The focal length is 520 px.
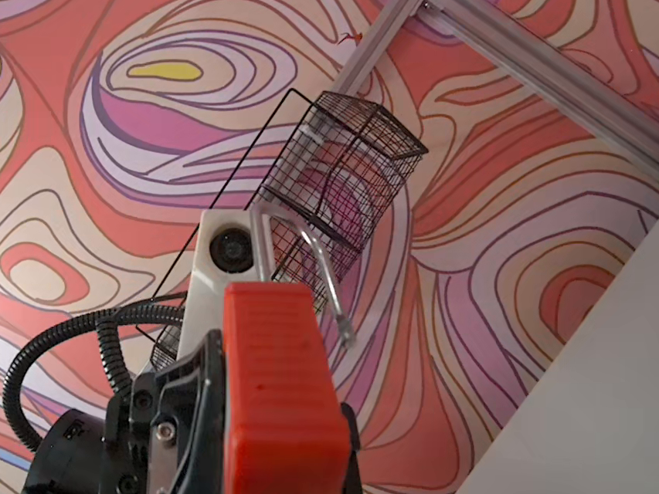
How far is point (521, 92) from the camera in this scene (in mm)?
741

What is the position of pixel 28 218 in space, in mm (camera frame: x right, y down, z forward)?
(-413, -38, 637)

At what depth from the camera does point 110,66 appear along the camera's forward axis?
65.3 centimetres

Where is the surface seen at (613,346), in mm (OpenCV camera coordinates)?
(274, 96, 620)

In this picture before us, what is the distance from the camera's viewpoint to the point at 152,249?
26.30 inches

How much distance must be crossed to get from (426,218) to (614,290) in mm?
209

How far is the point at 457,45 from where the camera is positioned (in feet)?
2.388

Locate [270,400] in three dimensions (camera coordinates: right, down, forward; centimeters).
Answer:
(-1.3, 2.9, 10.6)

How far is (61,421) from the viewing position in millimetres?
246

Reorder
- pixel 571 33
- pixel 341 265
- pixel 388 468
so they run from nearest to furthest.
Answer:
pixel 341 265
pixel 571 33
pixel 388 468

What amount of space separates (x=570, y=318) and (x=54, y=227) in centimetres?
68.2

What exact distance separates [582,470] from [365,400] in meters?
0.252

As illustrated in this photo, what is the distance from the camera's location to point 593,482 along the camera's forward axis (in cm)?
52.5

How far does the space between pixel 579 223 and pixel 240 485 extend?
2.390ft

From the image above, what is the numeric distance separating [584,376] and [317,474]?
58.5cm

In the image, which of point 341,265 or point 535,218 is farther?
point 535,218

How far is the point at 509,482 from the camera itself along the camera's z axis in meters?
0.605

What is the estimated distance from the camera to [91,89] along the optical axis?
0.649 metres

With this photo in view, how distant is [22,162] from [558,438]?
700 mm

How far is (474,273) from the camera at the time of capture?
2.418 feet

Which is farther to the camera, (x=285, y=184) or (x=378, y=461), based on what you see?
(x=378, y=461)

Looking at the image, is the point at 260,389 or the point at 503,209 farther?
the point at 503,209

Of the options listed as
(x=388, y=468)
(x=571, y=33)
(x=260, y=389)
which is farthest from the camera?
(x=388, y=468)
